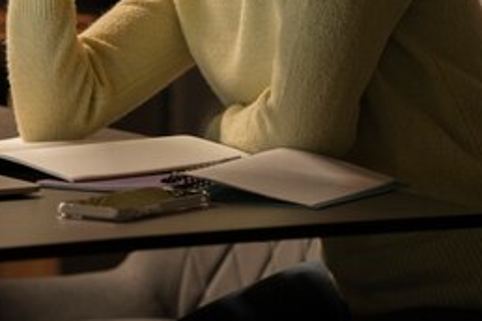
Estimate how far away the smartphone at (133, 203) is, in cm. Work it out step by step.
Edges: (59, 214), (207, 195)
Physical span parallel to the image plane ≈ 14.0 cm
Span in the image = √((207 − 59)² + (214 − 195)²) = 149 px
Focal length ≈ 2010 px
Depth = focal length × physical span ÷ span in the image = 2010 × 14.0 ÷ 149 = 188.9 cm
